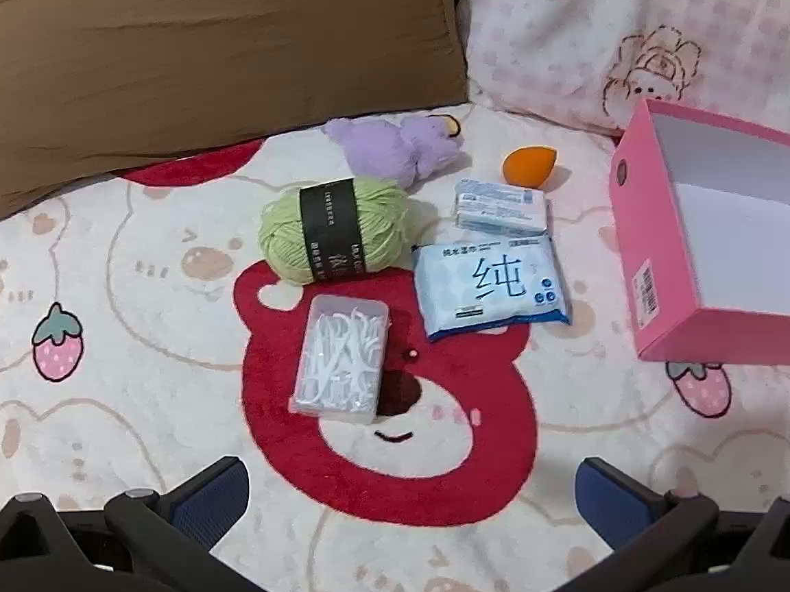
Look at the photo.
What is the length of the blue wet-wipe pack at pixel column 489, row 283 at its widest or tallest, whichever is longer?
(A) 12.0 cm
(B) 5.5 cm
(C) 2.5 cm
A
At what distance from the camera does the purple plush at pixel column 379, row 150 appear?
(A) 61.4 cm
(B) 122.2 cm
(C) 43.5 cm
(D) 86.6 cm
C
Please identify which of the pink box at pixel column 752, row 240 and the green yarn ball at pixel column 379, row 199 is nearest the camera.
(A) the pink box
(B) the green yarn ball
B
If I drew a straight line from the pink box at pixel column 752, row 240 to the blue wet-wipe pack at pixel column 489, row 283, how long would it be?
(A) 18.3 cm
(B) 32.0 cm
B
